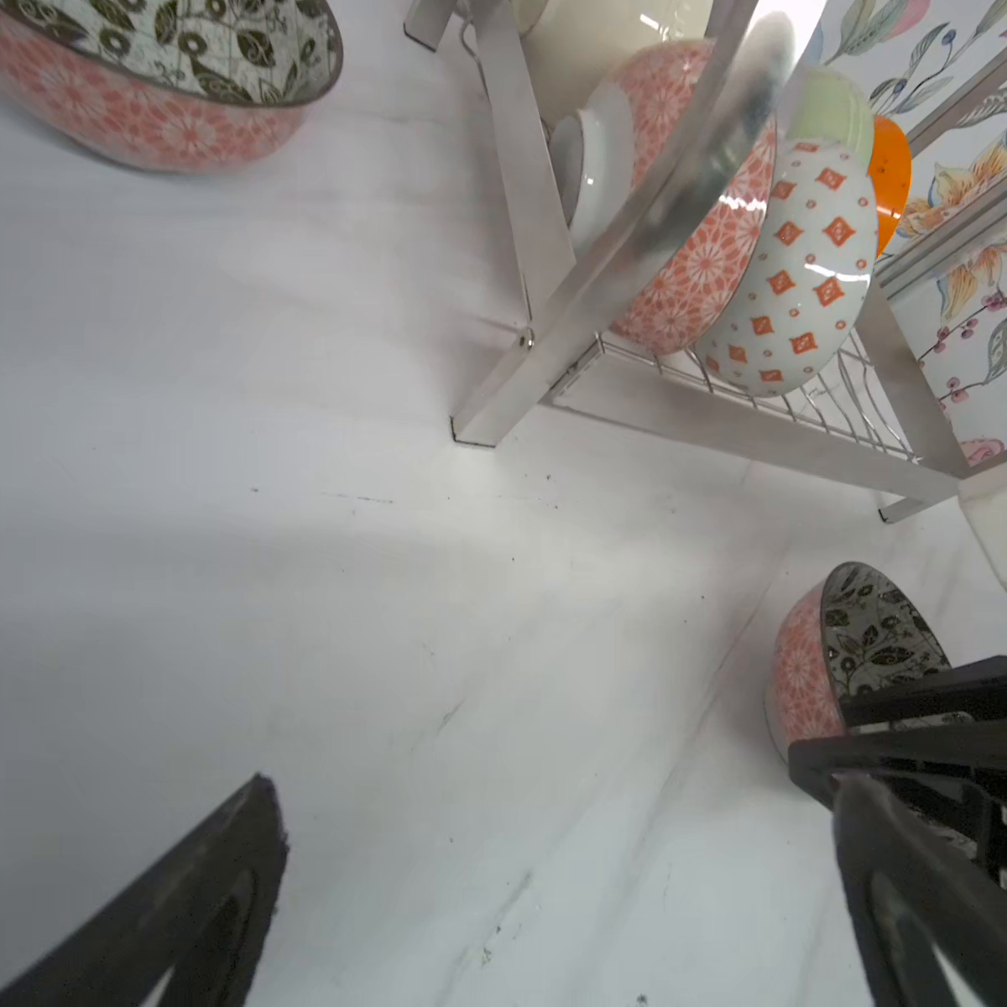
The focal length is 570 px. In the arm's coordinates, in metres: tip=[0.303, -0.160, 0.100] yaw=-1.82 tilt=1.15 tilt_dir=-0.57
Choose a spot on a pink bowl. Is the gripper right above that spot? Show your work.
Pink bowl: pixel (158, 127)
Going straight down, the gripper lands at: (367, 846)
Error right in the image: about -0.106 m
Error up in the image: about 0.157 m
Image right, in the arm's axes = (cos(yaw), sin(yaw)) = (cos(-1.82), sin(-1.82)) = (-0.247, -0.969)
Image up, in the arm's axes = (-sin(yaw), cos(yaw)) = (0.969, -0.247)
Move = error right * image right + error up * image up = -0.106 * (-0.247, -0.969) + 0.157 * (0.969, -0.247) = (0.178, 0.064) m
Target = tip + move = (0.303, -0.160) + (0.178, 0.064) = (0.481, -0.096) m
Length of the move = sqrt(0.178^2 + 0.064^2) = 0.189 m
Lined up (within 0.02 m)? 0.189 >= 0.02, so no
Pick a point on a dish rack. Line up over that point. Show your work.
Dish rack: pixel (633, 393)
Going straight down, the gripper lands at: (367, 846)
Error right in the image: about 0.055 m
Error up in the image: about 0.138 m
Image right, in the arm's axes = (cos(yaw), sin(yaw)) = (cos(-1.82), sin(-1.82)) = (-0.247, -0.969)
Image up, in the arm's axes = (-sin(yaw), cos(yaw)) = (0.969, -0.247)
Move = error right * image right + error up * image up = 0.055 * (-0.247, -0.969) + 0.138 * (0.969, -0.247) = (0.120, -0.087) m
Target = tip + move = (0.303, -0.160) + (0.120, -0.087) = (0.423, -0.247) m
Length of the move = sqrt(0.120^2 + (-0.087)^2) = 0.148 m
Lined up already (within 0.02 m)? 0.148 >= 0.02, so no
